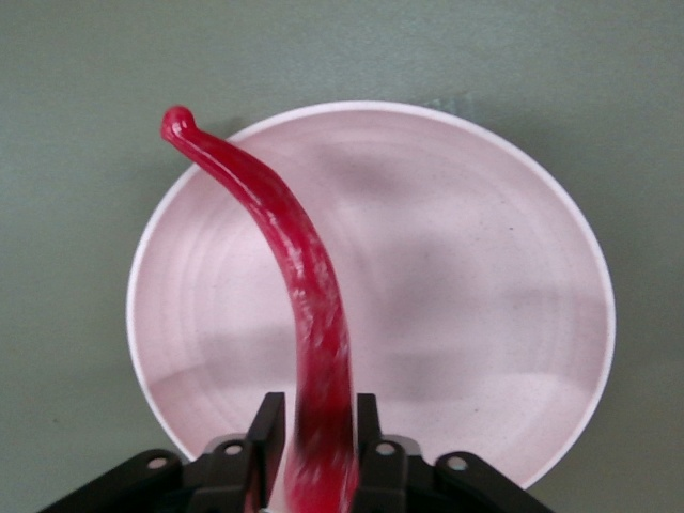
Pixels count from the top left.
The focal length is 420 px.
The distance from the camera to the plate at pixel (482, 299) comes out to 178 millimetres.
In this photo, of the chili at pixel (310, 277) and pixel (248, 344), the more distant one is pixel (248, 344).
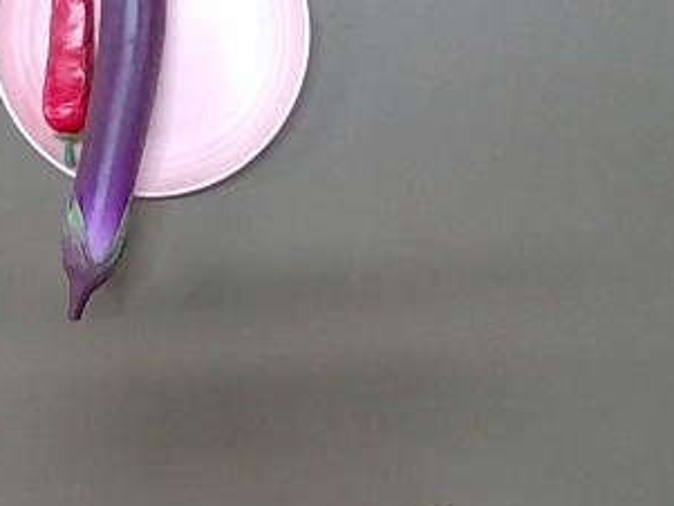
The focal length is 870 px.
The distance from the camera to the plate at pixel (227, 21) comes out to 529 millimetres.
